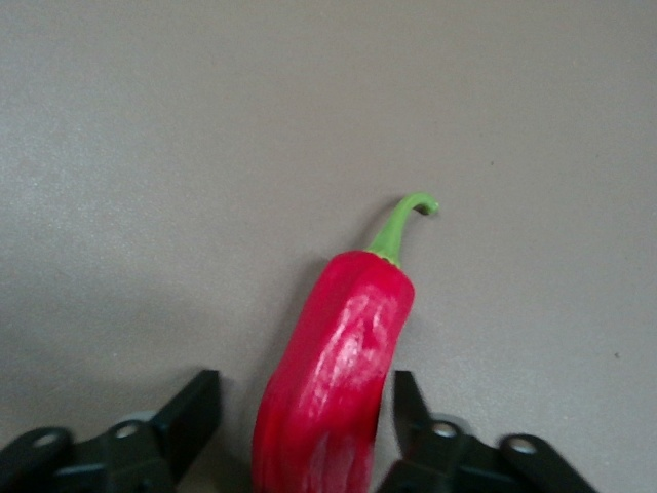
Pixel [221, 125] is at a depth of 17 centimeters.
The chili near [334, 385] is at a depth of 12 centimeters.
Pixel [544, 424] is at a depth of 17 centimeters.
Pixel [428, 444] is at a depth of 11 centimeters.
Pixel [66, 395] is at a depth of 14 centimeters.
